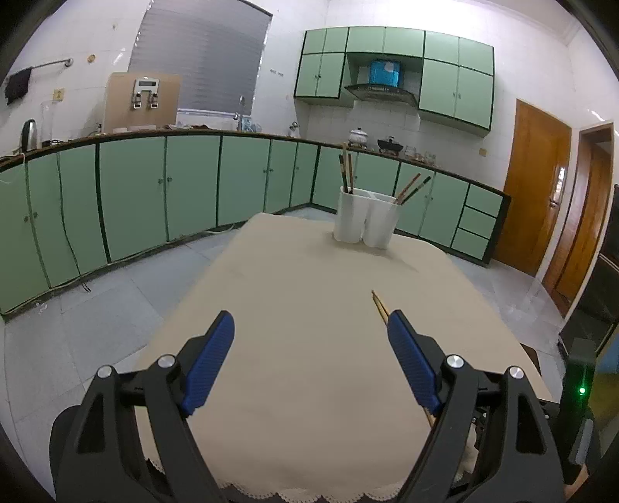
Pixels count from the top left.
- How far into the scene is the white two-compartment holder located at [370, 224], counting from the camera? [m] Use a full sentence.
- The white two-compartment holder located at [370, 224] sits 0.55 m from the camera.
- How far into the scene is the point at [242, 270], counting from the camera? [m] Use a full sentence.
- The point at [242, 270] sits 0.39 m from the camera.
- How far into the scene is the point at [384, 295], counting from the camera? [m] Use a full sentence.
- The point at [384, 295] sits 0.39 m from the camera.
- How far into the scene is the point at [478, 135], counting from the camera? [m] Use a full sentence.
- The point at [478, 135] sits 1.93 m from the camera.
- How far into the scene is the point at [192, 247], counting from the camera? [m] Use a full sentence.
- The point at [192, 247] sits 1.48 m from the camera.
